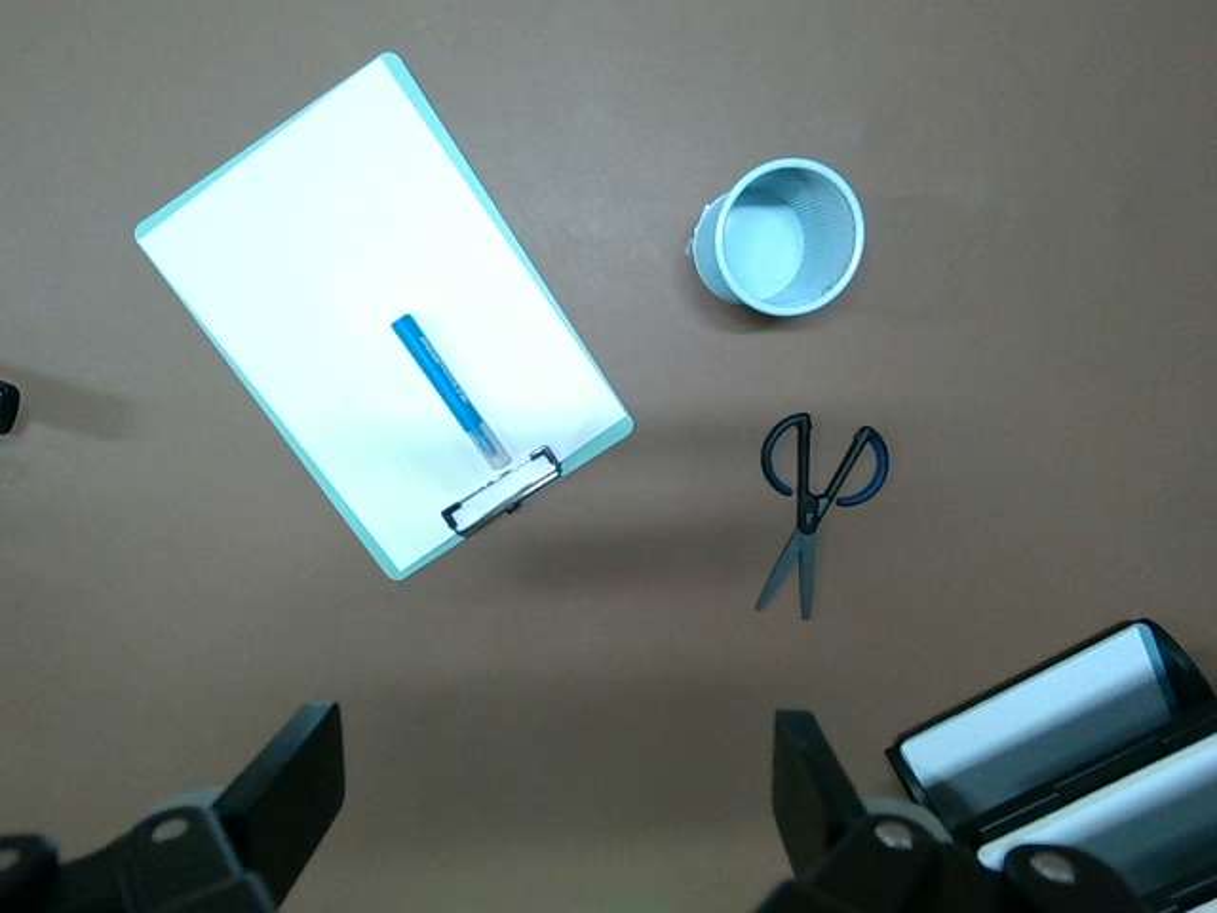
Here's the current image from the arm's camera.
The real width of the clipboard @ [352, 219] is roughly 22.1 cm.
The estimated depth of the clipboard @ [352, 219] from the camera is 51.2 cm.
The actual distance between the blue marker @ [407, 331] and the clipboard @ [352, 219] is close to 8.7 cm.
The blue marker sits 51.5 cm from the camera.
